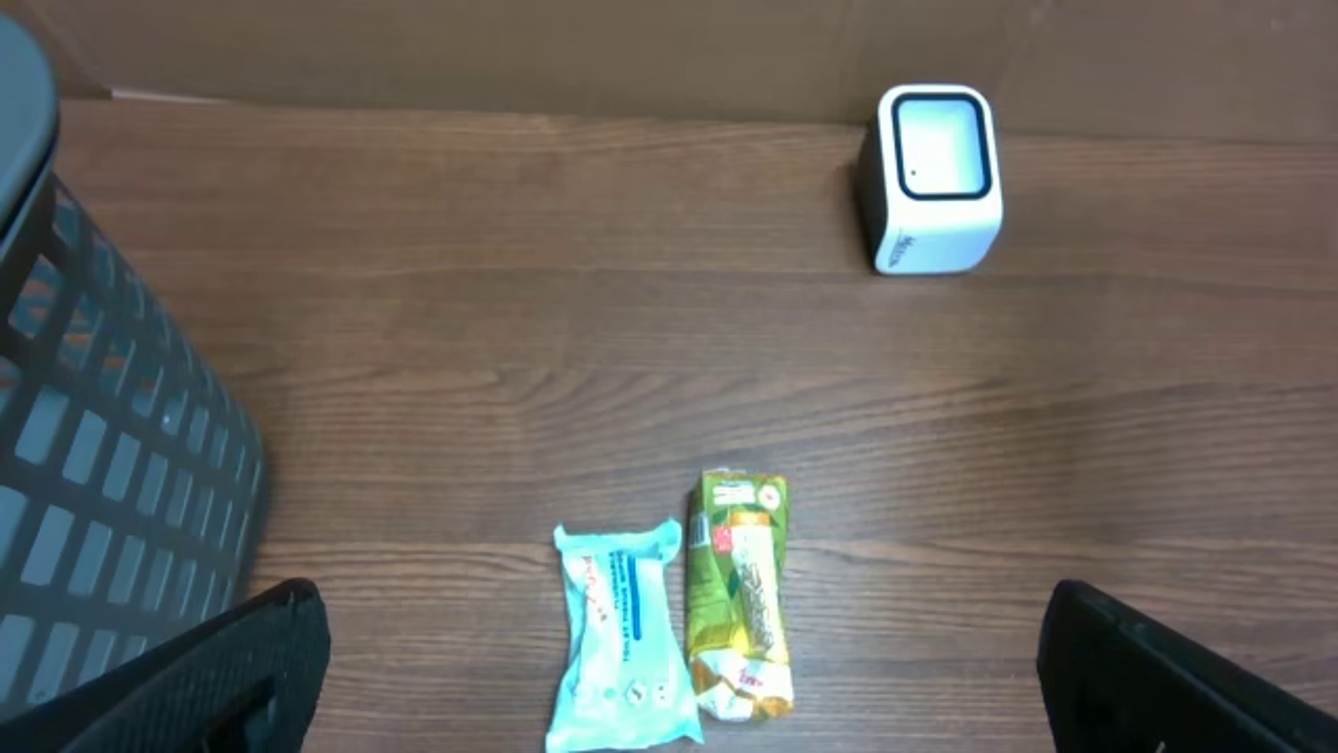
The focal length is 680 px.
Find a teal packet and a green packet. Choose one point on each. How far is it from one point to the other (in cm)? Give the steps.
Teal packet: at (624, 710), depth ~ 36.6 cm
Green packet: at (741, 500), depth ~ 39.9 cm
Difference in the image plane ~ 12.6 cm
Depth difference = 39.9 - 36.6 = 3.3 cm
Distance = sqrt(difference in the image plane**2 + depth difference**2) = sqrt(12.6**2 + 3.3**2) = 13.0 cm
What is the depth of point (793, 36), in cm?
53.8
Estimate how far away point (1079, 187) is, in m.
0.590
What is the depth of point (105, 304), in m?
0.254
